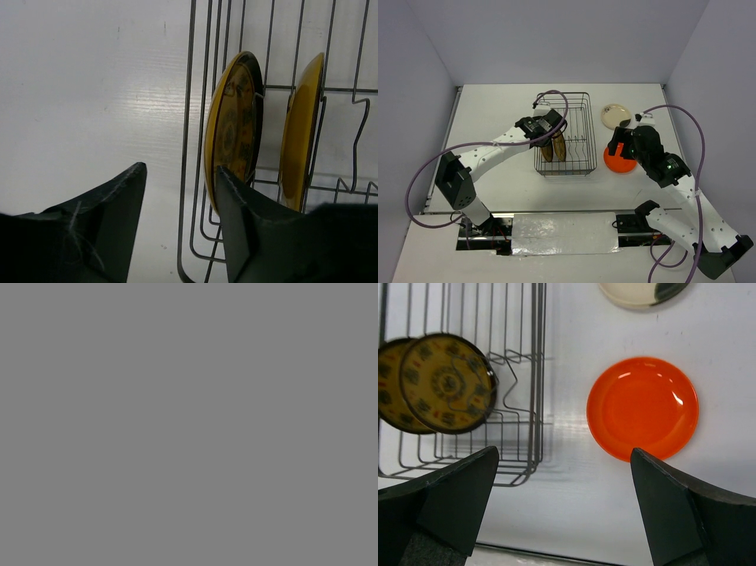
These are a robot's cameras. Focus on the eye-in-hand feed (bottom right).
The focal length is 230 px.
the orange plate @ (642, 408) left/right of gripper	right
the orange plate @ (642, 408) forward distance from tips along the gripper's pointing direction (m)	0.15
